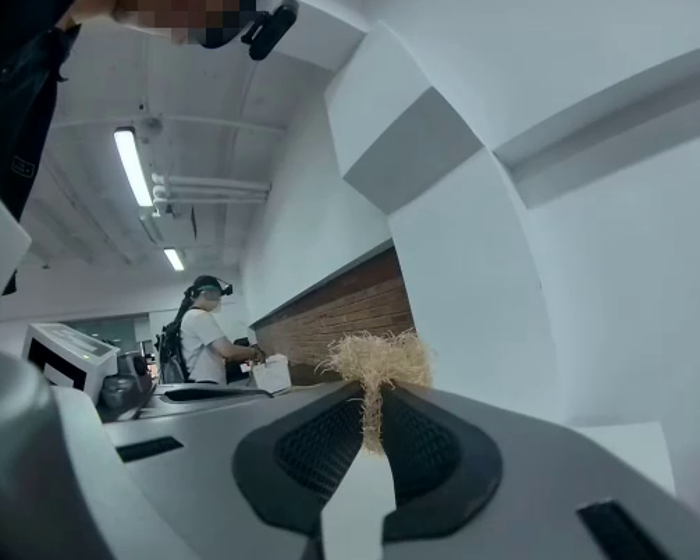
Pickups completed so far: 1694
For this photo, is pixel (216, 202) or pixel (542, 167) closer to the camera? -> I'd say pixel (542, 167).
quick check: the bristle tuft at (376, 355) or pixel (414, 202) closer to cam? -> Going with the bristle tuft at (376, 355).
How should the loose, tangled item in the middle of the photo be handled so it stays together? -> Squeeze gently and move slowly
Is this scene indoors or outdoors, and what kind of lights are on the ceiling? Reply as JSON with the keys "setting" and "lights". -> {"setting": "indoors", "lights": "long white strip lights"}
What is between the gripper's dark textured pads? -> A bunch of pale, straw-like strands
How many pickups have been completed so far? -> So far, 1694 pickups have been completed.
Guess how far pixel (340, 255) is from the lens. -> It's roughly 1.113 m from the lens.
